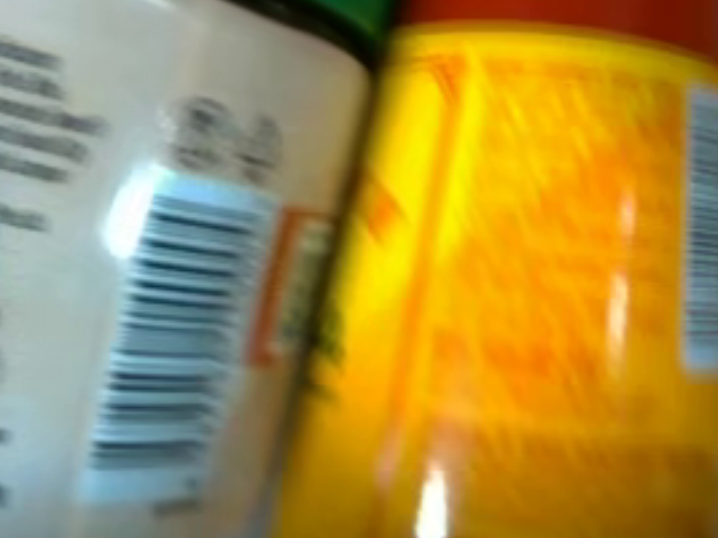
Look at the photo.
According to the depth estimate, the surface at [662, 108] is 9.0 cm from the camera.
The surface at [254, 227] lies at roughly 8.4 cm from the camera.
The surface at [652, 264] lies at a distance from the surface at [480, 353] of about 2.0 cm.
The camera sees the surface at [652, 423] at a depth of 8.8 cm.
